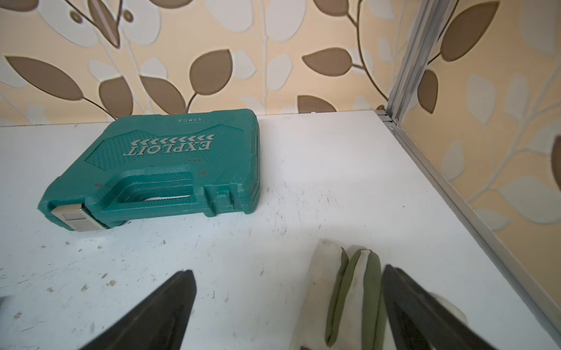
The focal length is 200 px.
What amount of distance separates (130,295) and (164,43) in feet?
1.314

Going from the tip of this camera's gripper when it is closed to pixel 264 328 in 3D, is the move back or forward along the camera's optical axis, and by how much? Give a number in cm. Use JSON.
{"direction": "forward", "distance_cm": 8.2}

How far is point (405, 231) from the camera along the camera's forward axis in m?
0.246

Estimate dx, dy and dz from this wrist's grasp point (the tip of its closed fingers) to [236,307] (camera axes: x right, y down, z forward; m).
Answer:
(-0.043, 0.070, 0.094)

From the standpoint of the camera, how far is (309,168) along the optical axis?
13.00 inches

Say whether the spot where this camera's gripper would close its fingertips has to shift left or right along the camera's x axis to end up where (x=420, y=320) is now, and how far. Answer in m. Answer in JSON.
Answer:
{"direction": "right", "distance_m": 0.051}

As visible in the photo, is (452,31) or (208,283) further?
(452,31)

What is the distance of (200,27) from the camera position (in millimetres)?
367

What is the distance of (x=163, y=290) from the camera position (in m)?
0.084

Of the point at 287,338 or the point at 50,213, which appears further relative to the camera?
the point at 50,213

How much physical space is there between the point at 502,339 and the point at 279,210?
0.236 meters

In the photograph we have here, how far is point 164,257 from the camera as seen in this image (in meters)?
0.224

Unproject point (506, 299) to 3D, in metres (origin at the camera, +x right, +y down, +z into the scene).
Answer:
(0.223, 0.116, 0.193)

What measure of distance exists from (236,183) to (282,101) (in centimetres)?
30.1

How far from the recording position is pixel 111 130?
12.27 inches

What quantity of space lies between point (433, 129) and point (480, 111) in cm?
9.0

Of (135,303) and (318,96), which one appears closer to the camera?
(135,303)

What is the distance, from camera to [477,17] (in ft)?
0.982

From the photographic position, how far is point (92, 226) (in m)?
0.235

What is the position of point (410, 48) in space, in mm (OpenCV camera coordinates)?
(272, -245, 412)

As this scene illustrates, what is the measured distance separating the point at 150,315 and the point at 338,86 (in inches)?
19.27

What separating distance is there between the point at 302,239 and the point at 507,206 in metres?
0.293

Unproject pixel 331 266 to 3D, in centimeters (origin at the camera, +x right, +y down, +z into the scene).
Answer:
(5.3, 9.0, 20.3)

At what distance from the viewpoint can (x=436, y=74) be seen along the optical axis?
14.95 inches

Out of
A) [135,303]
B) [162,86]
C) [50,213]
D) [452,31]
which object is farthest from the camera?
[162,86]

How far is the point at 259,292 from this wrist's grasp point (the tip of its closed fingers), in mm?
122

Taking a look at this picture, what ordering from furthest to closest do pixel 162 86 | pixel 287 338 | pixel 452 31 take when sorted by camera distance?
1. pixel 162 86
2. pixel 452 31
3. pixel 287 338
